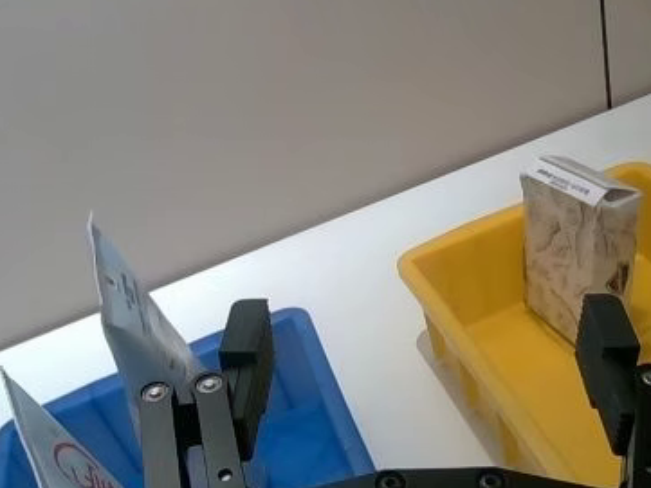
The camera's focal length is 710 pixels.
The point at column 82, row 253 is how far from the camera?
The point at column 82, row 253 sits about 52.6 centimeters away.
How far from the camera would you say the point at column 125, row 26 is?
Approximately 46.0 centimeters.
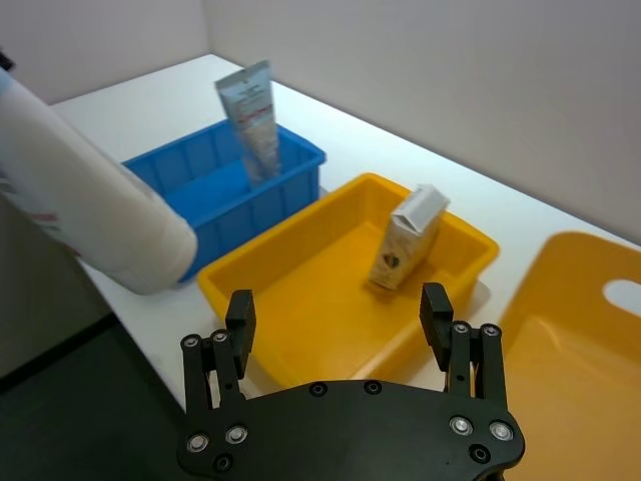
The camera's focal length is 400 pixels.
The point at column 603, row 280 is how far from the camera?
The point at column 603, row 280 sits about 32.3 centimeters away.
How far from the camera would you say the point at column 48, row 380 is?
Approximately 108.7 centimeters.
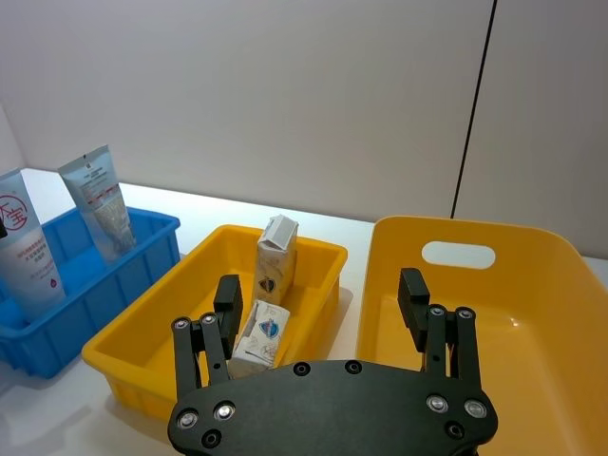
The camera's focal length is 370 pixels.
The point at column 524, row 415 is how far from the camera?
The point at column 524, row 415 sits about 32.7 centimeters away.
How far from the camera would you say the point at column 405, row 182 is?
Approximately 54.2 centimeters.
